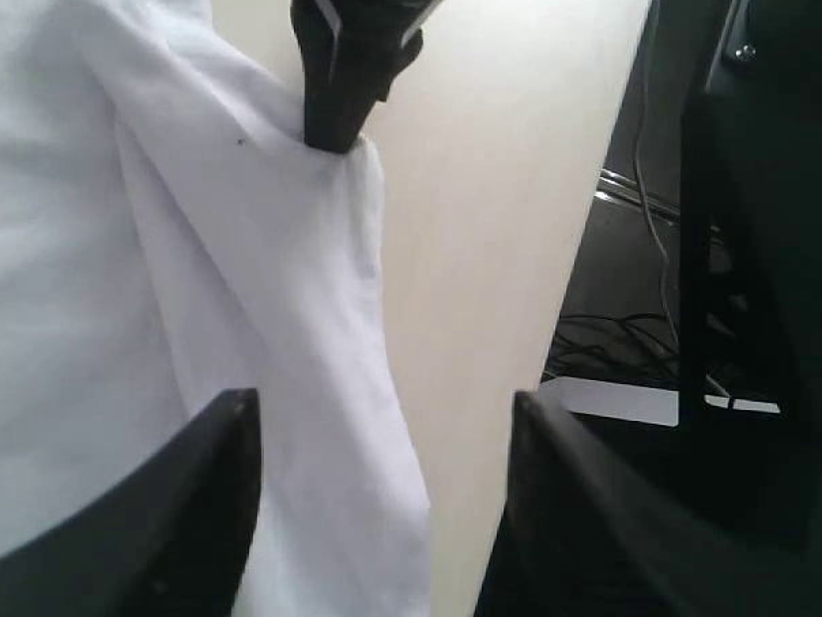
Q: Are my finger tips less than 10 cm off from the shirt near (264, 319)?
A: Nope.
